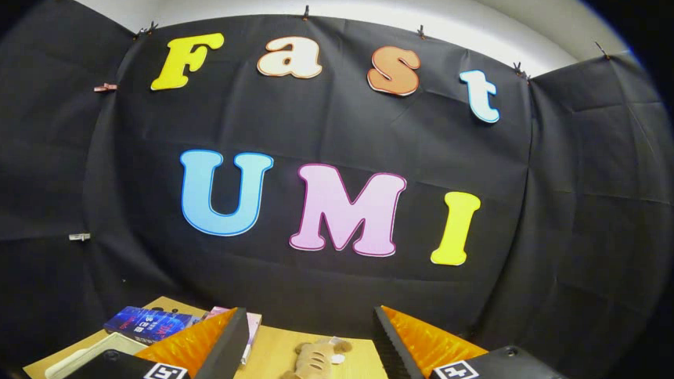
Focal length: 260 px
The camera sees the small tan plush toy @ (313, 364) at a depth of 49 cm.
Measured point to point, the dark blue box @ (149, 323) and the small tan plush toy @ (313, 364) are 50 cm apart.
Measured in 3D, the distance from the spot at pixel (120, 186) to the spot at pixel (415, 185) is 120 cm.
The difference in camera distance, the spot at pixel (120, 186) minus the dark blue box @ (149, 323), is 32 cm.
